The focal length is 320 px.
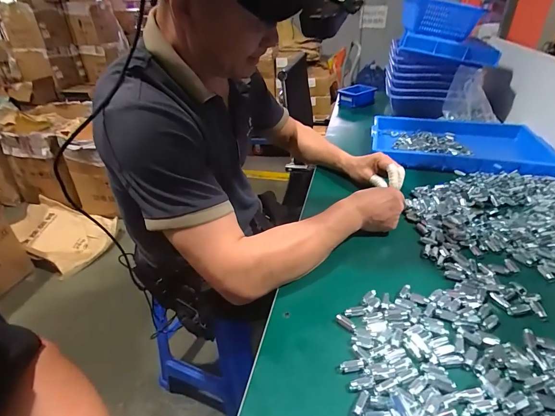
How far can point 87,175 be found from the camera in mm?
1718

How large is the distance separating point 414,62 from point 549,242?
2.405 feet

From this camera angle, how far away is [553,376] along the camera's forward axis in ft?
1.18

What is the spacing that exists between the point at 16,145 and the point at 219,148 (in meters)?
1.75

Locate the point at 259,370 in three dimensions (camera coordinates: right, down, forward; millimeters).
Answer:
(-22, 190, 381)

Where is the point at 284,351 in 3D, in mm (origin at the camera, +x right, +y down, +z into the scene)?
(8, 179, 405)

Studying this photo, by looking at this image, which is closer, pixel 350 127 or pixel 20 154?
pixel 350 127

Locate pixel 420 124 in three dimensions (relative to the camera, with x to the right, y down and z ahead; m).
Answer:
(0.443, -0.260, 1.009)

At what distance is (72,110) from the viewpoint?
2010 mm

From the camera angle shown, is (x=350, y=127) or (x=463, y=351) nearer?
(x=463, y=351)

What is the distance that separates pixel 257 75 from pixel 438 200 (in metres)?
0.44

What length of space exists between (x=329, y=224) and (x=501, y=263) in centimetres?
27.9

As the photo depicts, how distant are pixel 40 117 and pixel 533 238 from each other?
2.38 metres

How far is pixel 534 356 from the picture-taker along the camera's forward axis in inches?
15.01

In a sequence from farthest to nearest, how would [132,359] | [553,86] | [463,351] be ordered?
[132,359] > [553,86] > [463,351]

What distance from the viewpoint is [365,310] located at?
444 millimetres

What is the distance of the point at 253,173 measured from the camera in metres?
2.38

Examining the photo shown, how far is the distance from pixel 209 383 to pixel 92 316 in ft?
2.58

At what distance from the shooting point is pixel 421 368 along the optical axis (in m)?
0.37

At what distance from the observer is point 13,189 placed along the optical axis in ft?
6.27

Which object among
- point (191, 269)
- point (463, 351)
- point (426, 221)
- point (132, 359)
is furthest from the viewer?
point (132, 359)

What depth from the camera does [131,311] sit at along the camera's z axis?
1.47 metres

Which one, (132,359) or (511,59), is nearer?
(511,59)
